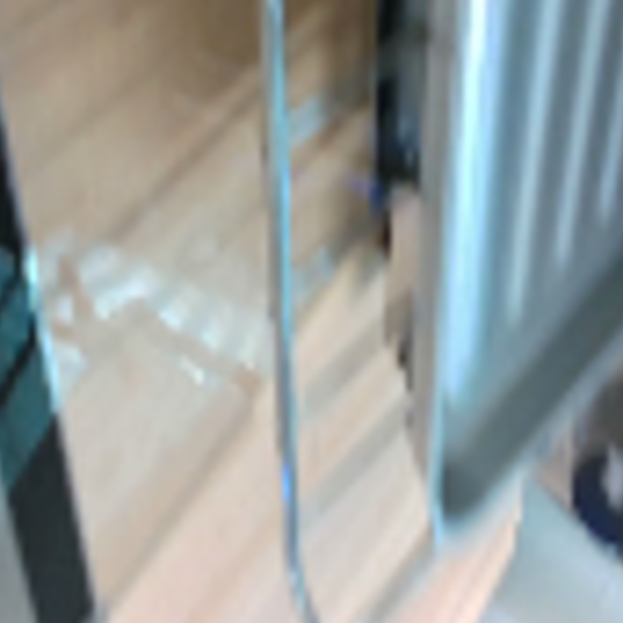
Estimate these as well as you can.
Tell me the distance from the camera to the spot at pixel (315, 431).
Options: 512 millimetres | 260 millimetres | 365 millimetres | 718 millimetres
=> 365 millimetres
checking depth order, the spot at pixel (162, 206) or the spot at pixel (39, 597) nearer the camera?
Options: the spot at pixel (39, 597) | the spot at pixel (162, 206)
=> the spot at pixel (39, 597)
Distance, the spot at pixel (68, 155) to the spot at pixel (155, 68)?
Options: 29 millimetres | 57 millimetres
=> 29 millimetres
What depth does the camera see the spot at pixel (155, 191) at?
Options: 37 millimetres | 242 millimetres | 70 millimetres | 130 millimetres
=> 242 millimetres
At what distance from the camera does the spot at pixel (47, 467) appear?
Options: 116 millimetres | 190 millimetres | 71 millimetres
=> 190 millimetres
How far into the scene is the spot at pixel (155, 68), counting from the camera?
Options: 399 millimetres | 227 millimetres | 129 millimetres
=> 227 millimetres
